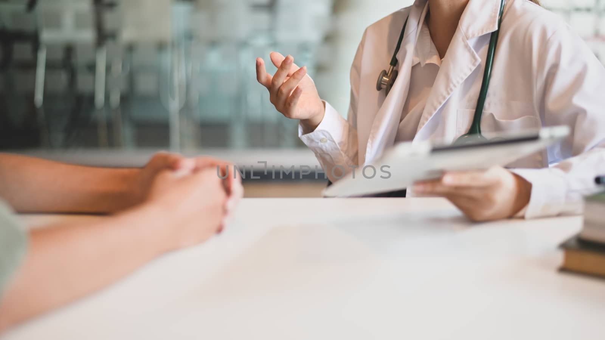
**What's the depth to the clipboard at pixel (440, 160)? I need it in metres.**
approximately 0.692 metres

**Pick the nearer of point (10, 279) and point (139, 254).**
point (10, 279)

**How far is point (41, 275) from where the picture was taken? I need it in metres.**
approximately 0.571 metres

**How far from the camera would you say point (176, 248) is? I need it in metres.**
approximately 0.713 metres

